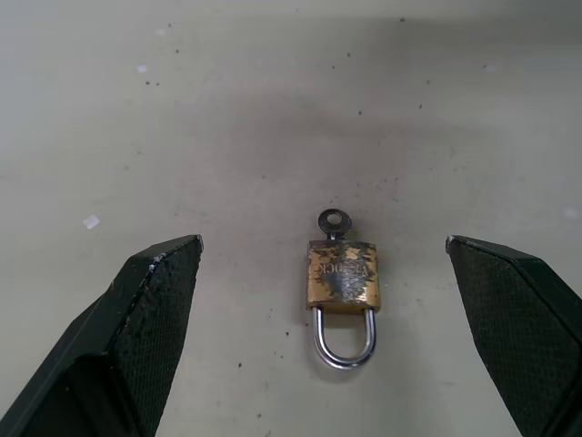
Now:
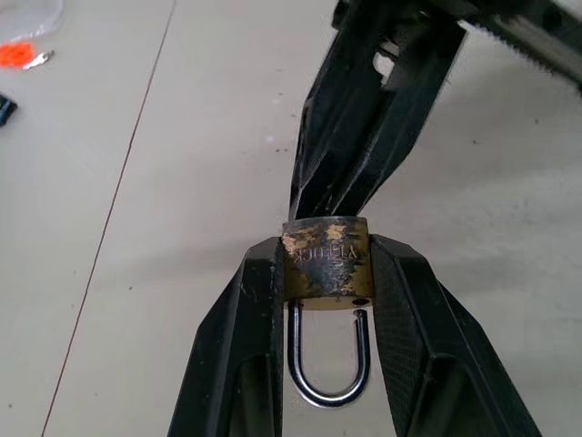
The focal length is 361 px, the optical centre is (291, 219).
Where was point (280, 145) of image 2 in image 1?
[154, 80]
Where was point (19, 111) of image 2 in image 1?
out of view
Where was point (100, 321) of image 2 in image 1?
out of view
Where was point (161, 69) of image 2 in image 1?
out of view
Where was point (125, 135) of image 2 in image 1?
out of view
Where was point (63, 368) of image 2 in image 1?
out of view
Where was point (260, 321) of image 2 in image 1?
on the gripper
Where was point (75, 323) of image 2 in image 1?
out of view
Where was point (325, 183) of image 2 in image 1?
moved
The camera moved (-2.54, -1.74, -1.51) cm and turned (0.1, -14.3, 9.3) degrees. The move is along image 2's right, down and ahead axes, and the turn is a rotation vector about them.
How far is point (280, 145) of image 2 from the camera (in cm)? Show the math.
Match in image 1: (154, 80)
Lens distortion: small
Without the rotation = (154, 80) rotated by (-0.1, 14.3, -9.3) degrees = (231, 105)
Parallax in x = 231 − 280 = -49 px
Pixels from centre = 231 − 291 = -60 px
Depth = (focal length × move right − pixels from centre × move ahead) / parallax = (361 × (-2.54) − (-60) × (-1.51)) / (-49) = (-916.94 − 90.6) / (-49) = -1007.54 / (-49) = 20.6 cm
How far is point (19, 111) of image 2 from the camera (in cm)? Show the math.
Match in image 1: out of view, so can't triangulate
Estimated depth ≈ 28.9 cm
